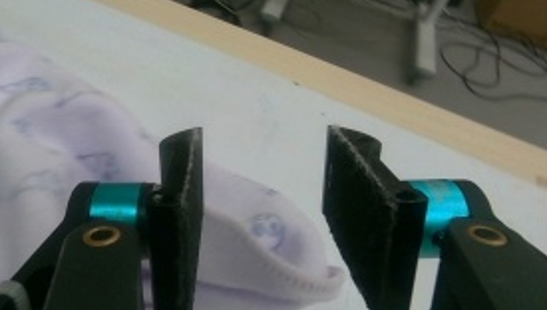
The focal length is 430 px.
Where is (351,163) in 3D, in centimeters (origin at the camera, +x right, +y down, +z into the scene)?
(1.6, 0.2, 9.5)

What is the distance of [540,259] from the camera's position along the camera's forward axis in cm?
6.7

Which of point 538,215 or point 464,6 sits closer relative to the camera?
point 538,215

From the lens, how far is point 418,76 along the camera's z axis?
157.7 cm

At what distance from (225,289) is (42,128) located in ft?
0.41

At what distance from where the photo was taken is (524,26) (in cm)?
197.2

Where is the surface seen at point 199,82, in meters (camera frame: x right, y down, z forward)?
(-0.053, -0.052, 0.306)

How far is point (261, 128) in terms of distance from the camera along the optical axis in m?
0.29

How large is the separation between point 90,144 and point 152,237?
0.500 feet

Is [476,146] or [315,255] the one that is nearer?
[315,255]

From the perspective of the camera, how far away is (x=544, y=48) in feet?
6.66

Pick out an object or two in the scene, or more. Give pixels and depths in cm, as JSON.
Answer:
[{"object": "towel", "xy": [267, 269], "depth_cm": 16.0}]

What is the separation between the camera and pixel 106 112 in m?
0.21

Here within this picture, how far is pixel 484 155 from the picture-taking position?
35.3 centimetres

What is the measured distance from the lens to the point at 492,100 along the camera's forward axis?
5.386ft

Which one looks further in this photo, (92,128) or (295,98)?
(295,98)

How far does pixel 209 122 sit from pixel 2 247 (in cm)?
14.6

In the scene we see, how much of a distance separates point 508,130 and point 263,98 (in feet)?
4.81
